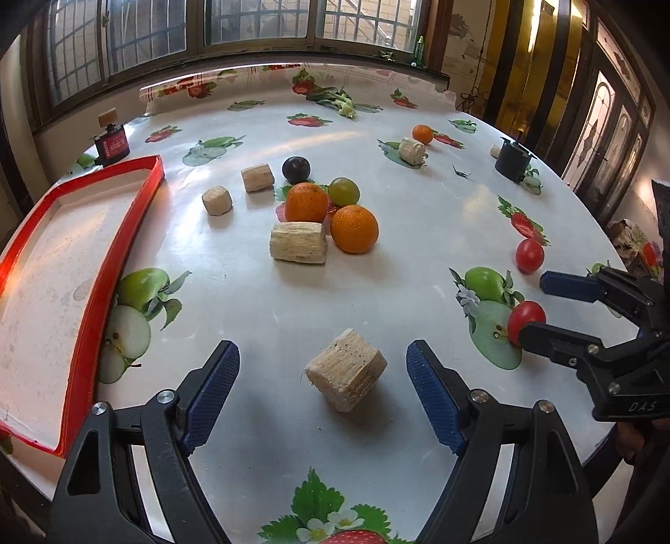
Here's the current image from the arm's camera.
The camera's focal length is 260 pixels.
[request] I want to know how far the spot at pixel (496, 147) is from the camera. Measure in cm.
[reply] 38.7cm
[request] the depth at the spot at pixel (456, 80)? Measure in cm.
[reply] 101.5cm
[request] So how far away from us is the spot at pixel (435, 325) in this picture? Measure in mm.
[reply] 154mm
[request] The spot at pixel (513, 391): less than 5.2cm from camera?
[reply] No
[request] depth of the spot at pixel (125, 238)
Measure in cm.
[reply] 15.8cm
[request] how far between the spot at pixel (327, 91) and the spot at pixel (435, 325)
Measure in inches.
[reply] 21.3in
